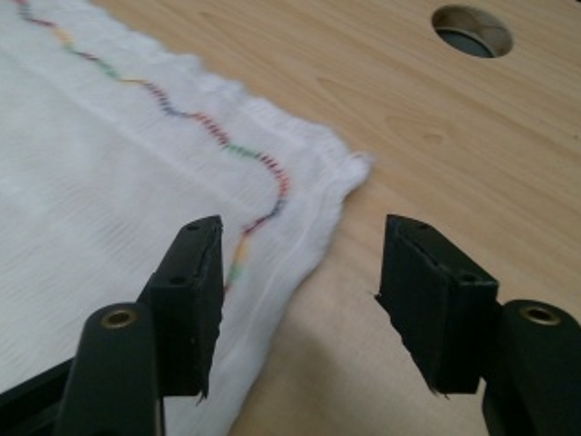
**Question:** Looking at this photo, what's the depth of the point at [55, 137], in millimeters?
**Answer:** 157 mm

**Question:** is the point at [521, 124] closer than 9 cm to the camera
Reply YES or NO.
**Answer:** NO

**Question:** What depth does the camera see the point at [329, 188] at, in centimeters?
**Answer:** 16.6 cm

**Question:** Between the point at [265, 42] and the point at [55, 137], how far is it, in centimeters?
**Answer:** 11.4 cm

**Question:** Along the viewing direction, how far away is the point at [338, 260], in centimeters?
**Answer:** 15.0 cm

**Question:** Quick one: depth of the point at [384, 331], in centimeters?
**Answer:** 13.9 cm

